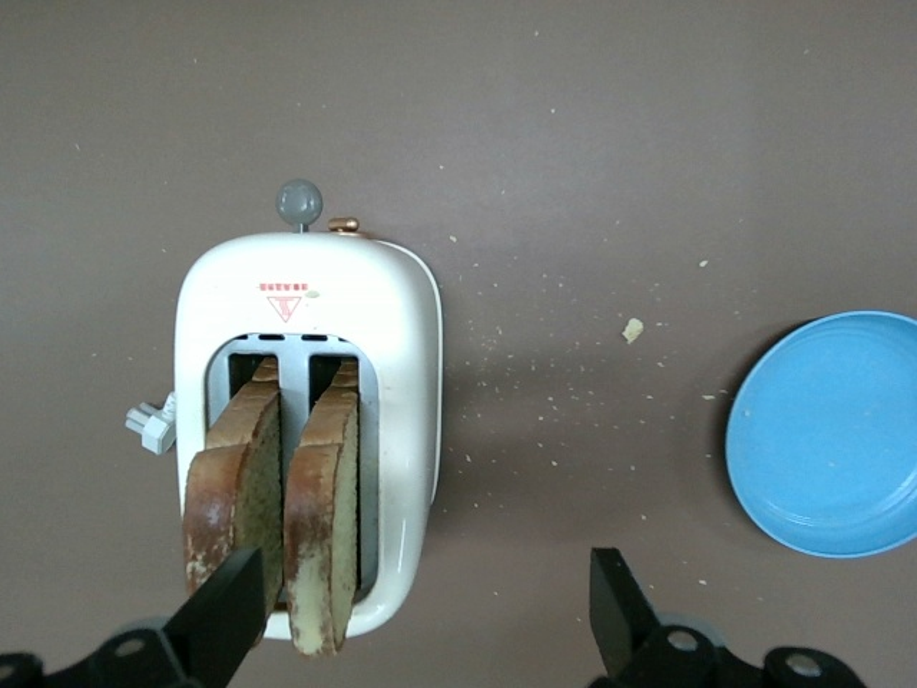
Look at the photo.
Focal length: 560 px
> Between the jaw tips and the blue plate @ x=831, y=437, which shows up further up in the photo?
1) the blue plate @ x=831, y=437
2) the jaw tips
1)
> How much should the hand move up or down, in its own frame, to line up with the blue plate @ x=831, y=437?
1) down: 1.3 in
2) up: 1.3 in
1)
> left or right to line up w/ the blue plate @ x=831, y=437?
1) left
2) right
2)
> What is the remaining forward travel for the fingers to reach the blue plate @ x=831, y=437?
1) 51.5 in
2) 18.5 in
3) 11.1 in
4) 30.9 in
3)
